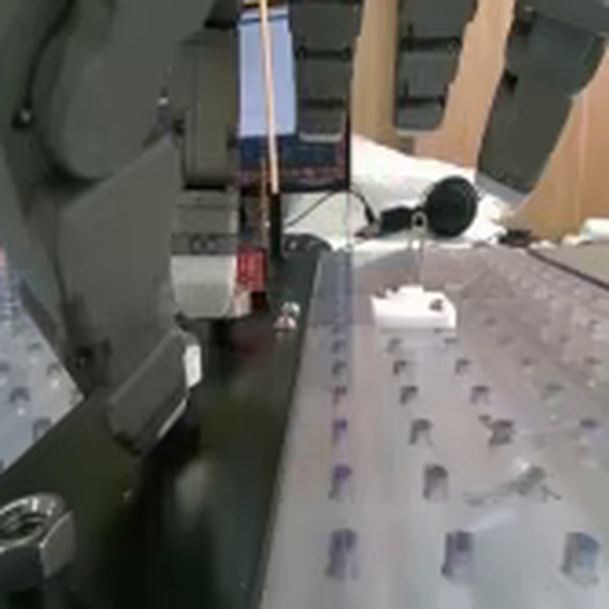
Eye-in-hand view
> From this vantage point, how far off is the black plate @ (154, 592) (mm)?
roughly 87 mm
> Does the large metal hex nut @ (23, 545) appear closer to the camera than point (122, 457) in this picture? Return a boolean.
true
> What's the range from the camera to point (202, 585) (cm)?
roughly 8.9 cm
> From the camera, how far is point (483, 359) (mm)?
roughly 204 mm
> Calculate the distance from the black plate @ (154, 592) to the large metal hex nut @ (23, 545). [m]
roughly 0.024 m
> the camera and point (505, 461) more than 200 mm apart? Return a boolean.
false
